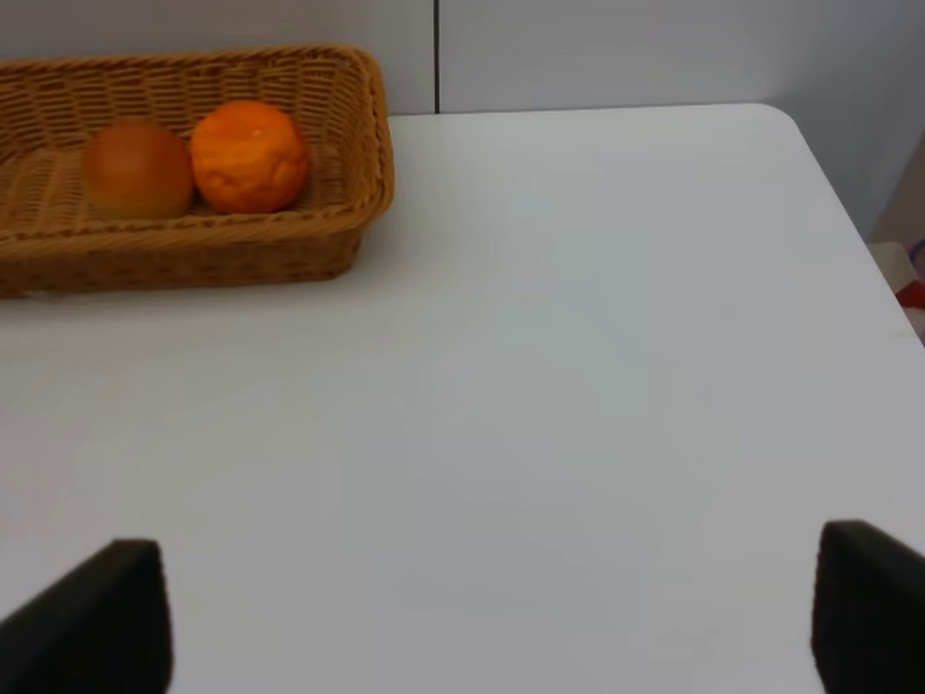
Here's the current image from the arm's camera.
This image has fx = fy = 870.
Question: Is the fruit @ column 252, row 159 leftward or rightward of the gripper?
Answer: left

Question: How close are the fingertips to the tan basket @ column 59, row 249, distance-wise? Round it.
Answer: 0.41 m

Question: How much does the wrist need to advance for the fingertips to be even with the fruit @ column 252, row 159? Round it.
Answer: 0.42 m

